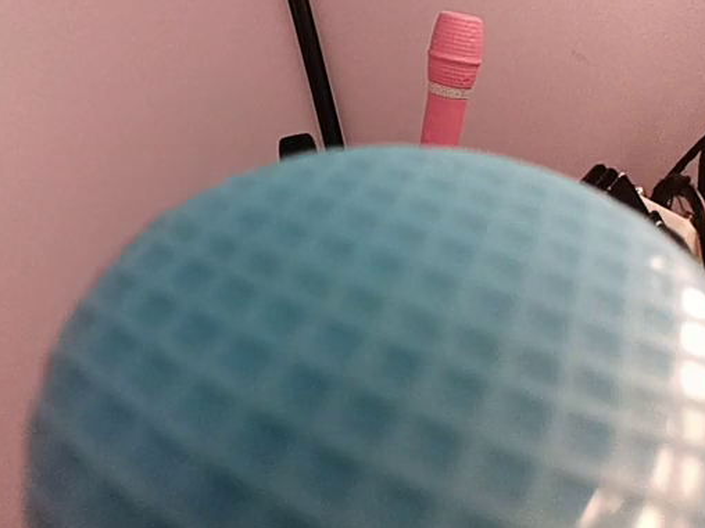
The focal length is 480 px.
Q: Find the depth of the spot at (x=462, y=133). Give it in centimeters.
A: Roughly 82.8 cm.
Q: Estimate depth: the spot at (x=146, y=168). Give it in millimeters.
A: 619 mm or so.
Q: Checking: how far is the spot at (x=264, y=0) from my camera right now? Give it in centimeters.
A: Depth: 78.0 cm.
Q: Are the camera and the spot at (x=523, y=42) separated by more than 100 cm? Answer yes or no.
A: No.
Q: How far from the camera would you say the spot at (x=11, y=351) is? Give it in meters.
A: Its depth is about 0.466 m.
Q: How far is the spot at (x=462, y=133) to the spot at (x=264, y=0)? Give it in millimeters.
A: That's roughly 443 mm.
